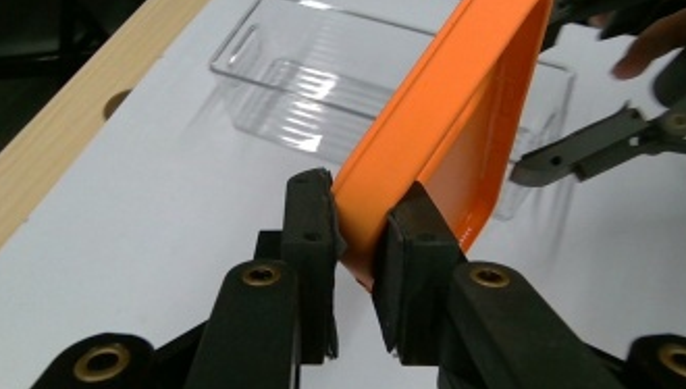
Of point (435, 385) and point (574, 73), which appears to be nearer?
point (435, 385)

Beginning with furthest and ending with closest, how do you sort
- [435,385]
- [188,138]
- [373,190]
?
[188,138] → [435,385] → [373,190]

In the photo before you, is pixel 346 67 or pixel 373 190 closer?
pixel 373 190

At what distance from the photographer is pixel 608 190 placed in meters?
0.369

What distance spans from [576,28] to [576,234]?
0.756 feet

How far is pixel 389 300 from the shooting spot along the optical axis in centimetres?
8.7

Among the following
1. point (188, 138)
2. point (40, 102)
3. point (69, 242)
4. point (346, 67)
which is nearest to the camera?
point (69, 242)

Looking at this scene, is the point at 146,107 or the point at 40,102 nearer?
the point at 146,107

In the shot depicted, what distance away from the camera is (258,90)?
0.343 metres

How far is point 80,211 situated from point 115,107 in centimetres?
13.6

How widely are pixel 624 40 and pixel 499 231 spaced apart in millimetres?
249

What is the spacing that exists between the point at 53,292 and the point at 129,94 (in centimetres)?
20.0

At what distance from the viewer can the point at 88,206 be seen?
371 millimetres

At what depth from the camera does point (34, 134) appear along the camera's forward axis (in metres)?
0.440

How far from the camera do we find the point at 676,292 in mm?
326

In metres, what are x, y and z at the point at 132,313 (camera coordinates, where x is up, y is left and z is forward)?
(-0.088, 0.157, 0.325)

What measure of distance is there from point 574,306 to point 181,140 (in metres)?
0.345

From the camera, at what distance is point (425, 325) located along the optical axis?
0.267ft

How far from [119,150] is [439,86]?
37.8 centimetres

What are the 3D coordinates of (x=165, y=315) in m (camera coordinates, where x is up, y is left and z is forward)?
(-0.089, 0.131, 0.324)

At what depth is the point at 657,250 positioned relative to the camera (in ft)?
1.124

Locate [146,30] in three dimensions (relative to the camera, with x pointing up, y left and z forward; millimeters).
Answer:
(188, 226, 512)

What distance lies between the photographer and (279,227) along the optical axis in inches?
14.07
